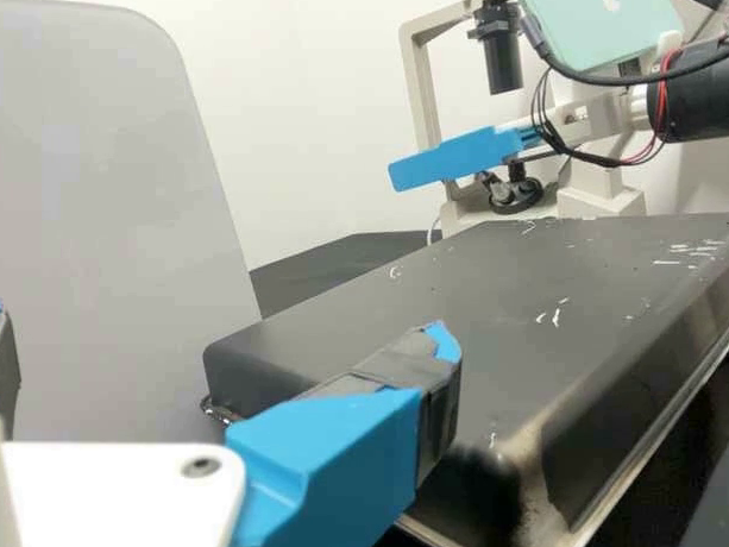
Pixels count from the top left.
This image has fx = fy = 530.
Am I right that the spot at pixel (402, 249) is closer to the camera than the spot at pixel (218, 219), or not? True or false?
Answer: false
Quick one: depth of the spot at pixel (611, 308)?
Answer: 291 mm from the camera.
Camera-to-spot at pixel (671, 372) range?
Answer: Looks like 272 mm.
Find out if the spot at pixel (395, 303) is farther than 290 mm from the camera
True or false?
Answer: true
How far are the spot at pixel (671, 372) and the spot at pixel (395, 303) from each other?
Answer: That's roughly 168 mm.
Report the depth value at the spot at pixel (82, 347).
Answer: Estimated at 328 mm.
From the spot at pixel (178, 389), how far is the spot at pixel (402, 249)?
Answer: They're about 678 mm apart.
Please tell me the depth of the spot at pixel (178, 389) as seen from the camera.
Answer: Maybe 369 mm.
